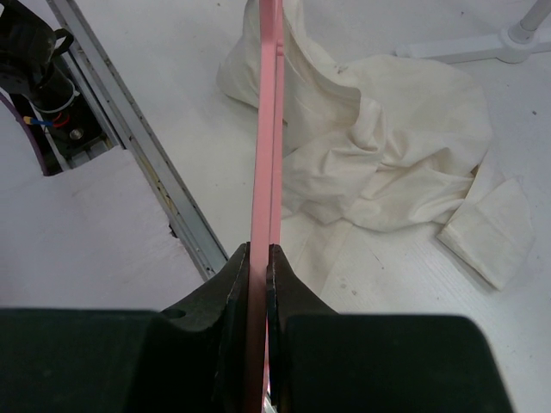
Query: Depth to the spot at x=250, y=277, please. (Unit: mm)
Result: approx. 106 mm
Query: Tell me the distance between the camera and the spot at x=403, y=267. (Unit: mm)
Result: approx. 421 mm
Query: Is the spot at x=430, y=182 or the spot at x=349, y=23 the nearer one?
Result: the spot at x=430, y=182
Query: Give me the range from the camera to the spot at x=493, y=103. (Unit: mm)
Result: approx. 493 mm
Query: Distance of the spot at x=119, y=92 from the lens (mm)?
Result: approx. 539 mm
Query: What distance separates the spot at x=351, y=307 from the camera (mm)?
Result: approx. 408 mm
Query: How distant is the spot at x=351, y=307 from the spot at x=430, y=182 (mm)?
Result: approx. 176 mm
